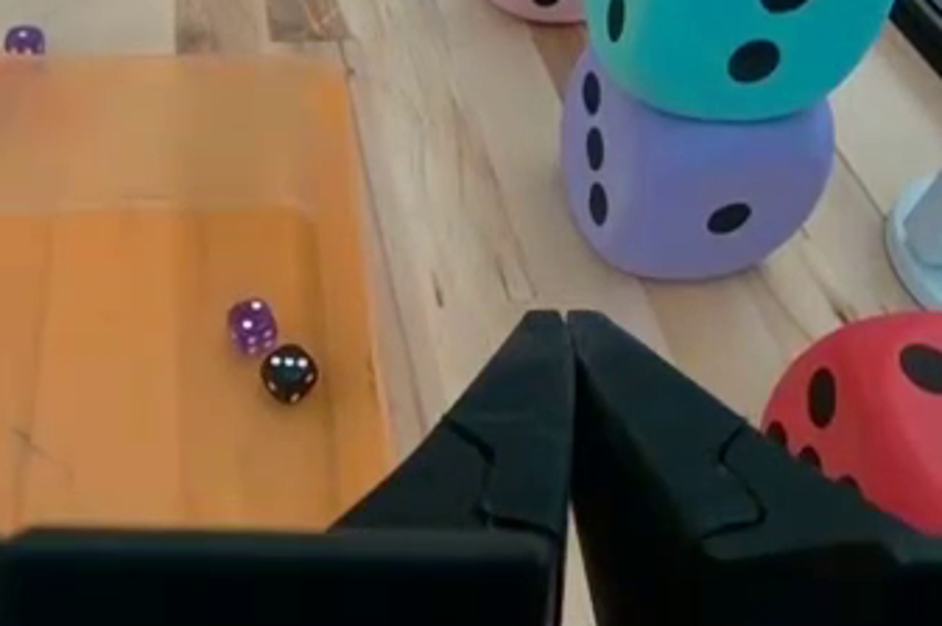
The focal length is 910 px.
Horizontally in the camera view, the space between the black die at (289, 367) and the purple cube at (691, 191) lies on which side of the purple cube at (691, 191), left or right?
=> Left
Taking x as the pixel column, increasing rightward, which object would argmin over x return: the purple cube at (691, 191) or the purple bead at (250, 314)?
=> The purple bead
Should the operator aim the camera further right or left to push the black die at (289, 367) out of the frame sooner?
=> Right
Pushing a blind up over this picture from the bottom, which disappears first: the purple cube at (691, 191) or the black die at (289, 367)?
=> The black die
